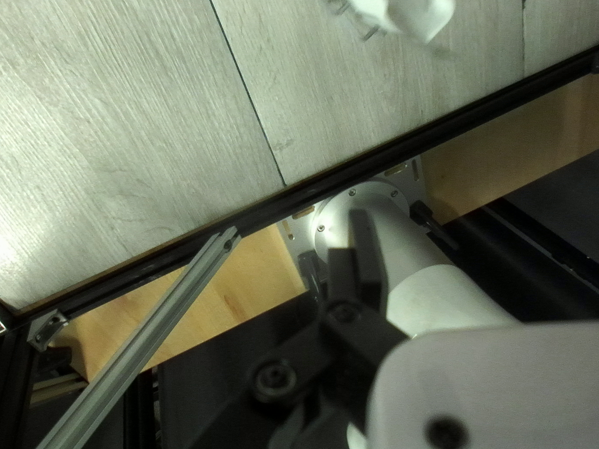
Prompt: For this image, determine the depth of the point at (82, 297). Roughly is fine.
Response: 47 centimetres

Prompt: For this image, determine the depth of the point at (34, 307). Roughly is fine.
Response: 47 centimetres

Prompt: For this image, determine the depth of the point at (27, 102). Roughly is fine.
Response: 38 centimetres

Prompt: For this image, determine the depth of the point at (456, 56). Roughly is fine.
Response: 47 centimetres

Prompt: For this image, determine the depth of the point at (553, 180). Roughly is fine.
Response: 78 centimetres

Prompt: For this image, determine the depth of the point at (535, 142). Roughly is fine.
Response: 57 centimetres

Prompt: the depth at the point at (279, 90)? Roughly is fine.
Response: 43 centimetres

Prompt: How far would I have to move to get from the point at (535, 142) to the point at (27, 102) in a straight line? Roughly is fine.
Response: 56 centimetres

